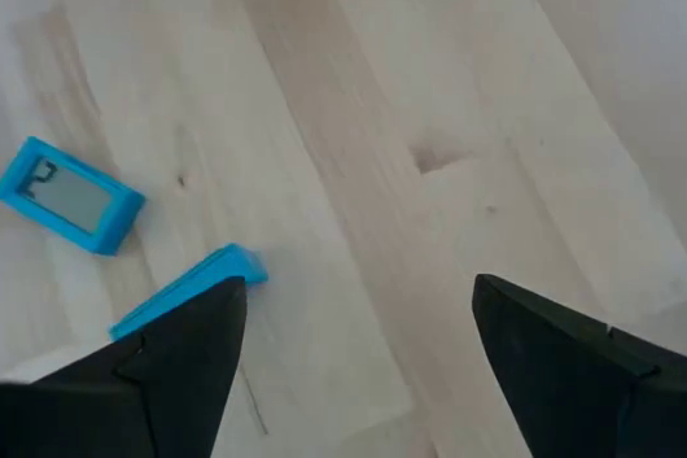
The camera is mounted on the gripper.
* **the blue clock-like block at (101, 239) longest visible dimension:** 0.07 m
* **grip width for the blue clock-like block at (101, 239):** 0.03 m
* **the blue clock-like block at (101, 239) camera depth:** 0.20 m
